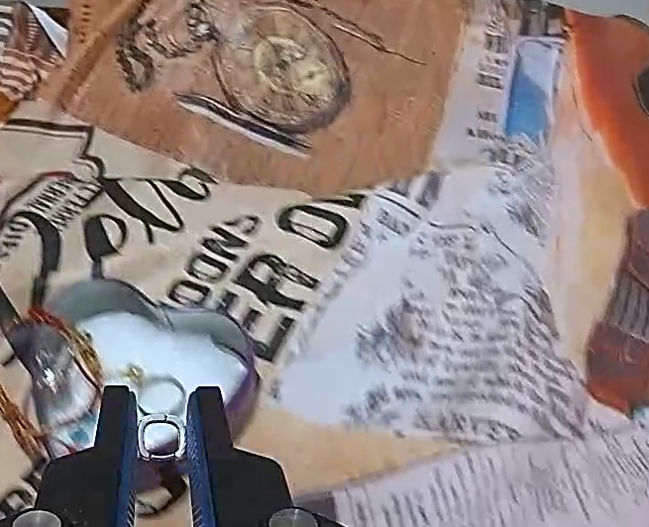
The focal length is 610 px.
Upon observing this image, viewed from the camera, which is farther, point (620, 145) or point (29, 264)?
point (620, 145)

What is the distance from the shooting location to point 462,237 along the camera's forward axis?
36.1cm

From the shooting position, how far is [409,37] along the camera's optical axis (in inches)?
24.74

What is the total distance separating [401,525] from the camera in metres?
0.210

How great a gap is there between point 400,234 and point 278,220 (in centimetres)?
7.4

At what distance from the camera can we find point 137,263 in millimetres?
315

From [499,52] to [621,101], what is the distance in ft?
0.514

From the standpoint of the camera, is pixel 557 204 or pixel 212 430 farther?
pixel 557 204

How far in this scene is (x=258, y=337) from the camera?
29.9 cm

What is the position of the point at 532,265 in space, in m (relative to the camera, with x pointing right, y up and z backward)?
(0.129, -0.002, -0.360)

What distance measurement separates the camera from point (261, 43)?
1.745ft

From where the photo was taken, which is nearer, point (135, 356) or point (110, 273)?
point (135, 356)

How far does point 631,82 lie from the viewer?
0.566 meters

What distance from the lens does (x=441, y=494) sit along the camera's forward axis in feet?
0.725

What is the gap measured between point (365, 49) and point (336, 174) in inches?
6.54

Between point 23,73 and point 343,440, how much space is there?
0.829m

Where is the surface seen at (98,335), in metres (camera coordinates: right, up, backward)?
(-0.104, -0.034, -0.271)

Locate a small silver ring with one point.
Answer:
(159, 429)
